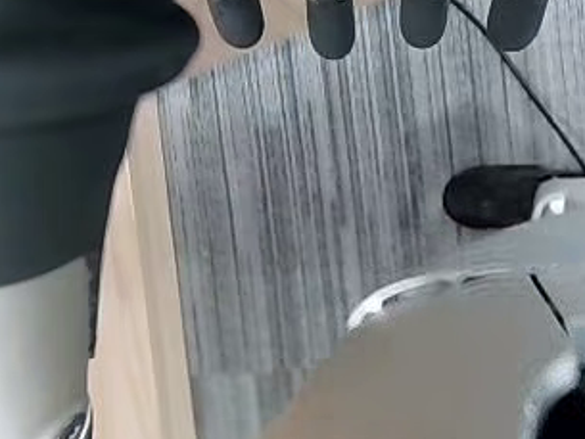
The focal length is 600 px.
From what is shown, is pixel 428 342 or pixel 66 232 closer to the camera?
pixel 66 232

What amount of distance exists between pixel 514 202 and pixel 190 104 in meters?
0.386

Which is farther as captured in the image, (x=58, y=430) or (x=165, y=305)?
(x=165, y=305)

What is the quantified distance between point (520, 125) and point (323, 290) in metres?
0.278

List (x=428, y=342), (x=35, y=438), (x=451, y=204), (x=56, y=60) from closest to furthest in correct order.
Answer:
(x=56, y=60)
(x=35, y=438)
(x=428, y=342)
(x=451, y=204)

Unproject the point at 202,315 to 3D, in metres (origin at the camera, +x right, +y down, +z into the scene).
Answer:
(-0.108, 0.114, 0.743)

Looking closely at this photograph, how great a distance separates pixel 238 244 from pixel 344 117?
195 millimetres

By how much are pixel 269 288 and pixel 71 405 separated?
63.0 centimetres

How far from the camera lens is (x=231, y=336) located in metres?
0.734

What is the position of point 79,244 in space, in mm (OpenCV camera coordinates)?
(-24, 3, 70)

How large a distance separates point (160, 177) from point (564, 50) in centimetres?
46.6

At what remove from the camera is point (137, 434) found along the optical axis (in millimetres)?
704

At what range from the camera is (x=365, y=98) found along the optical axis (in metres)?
0.655

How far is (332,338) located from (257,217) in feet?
0.531

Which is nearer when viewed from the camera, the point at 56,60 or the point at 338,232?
the point at 56,60

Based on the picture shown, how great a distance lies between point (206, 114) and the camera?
71.8cm

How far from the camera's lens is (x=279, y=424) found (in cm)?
10.0

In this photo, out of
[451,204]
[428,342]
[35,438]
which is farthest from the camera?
[451,204]

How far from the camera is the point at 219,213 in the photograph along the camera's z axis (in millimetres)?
725

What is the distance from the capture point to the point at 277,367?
0.719 metres

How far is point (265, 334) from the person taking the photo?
72.0 centimetres

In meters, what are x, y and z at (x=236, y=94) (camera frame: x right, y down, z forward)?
(-0.065, -0.147, 0.704)

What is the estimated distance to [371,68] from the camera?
0.649 metres
